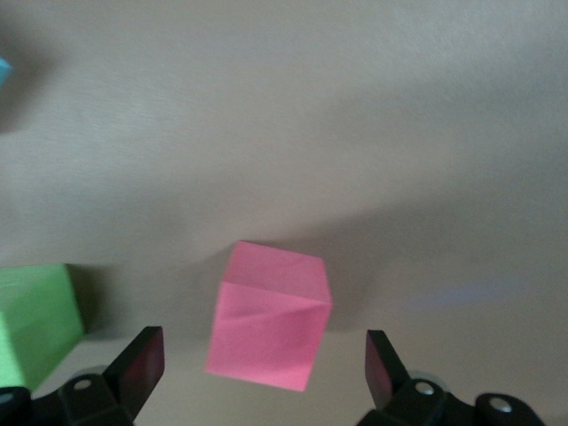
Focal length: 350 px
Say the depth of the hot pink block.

18.5cm

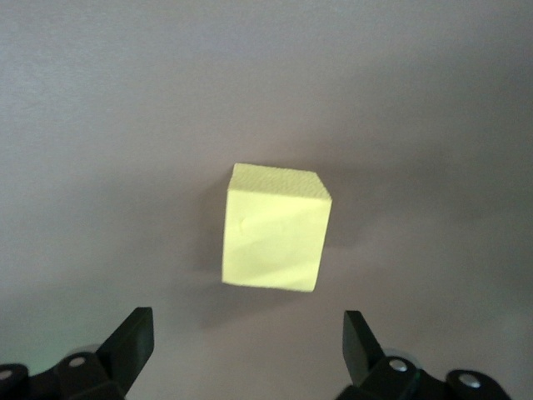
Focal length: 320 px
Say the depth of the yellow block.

18.6cm

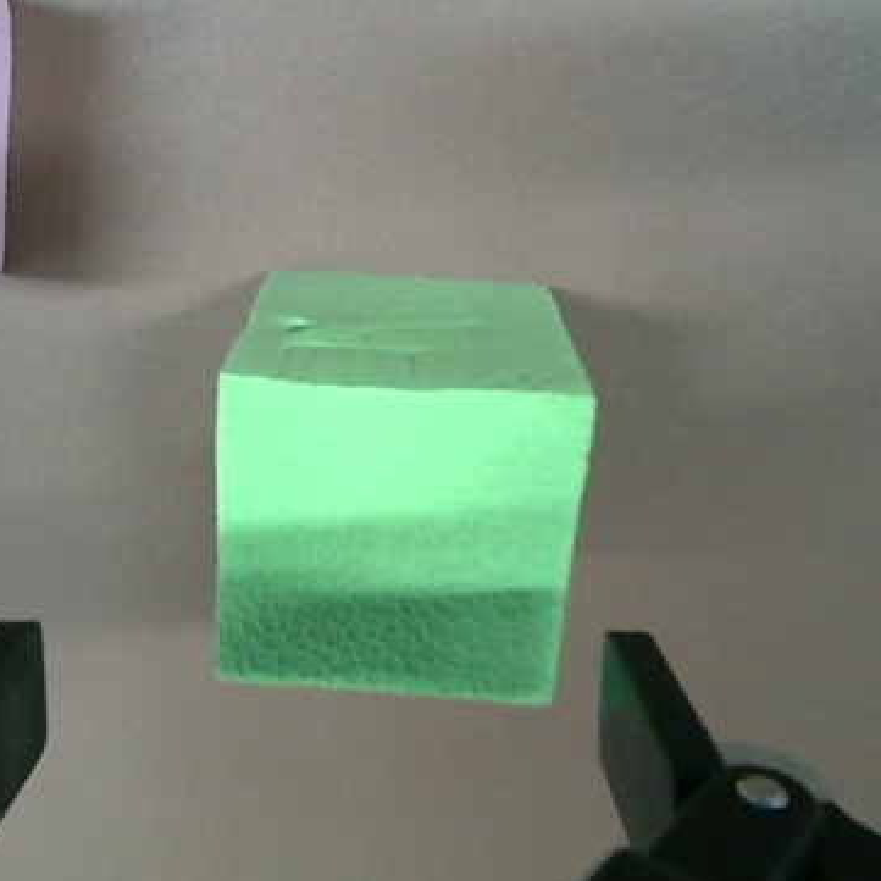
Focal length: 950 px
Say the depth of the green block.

15.5cm

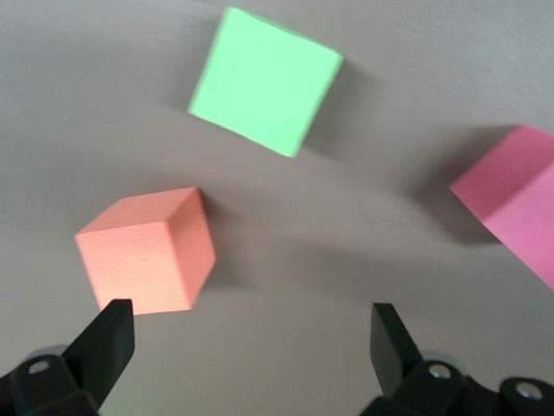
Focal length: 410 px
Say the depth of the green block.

20.6cm

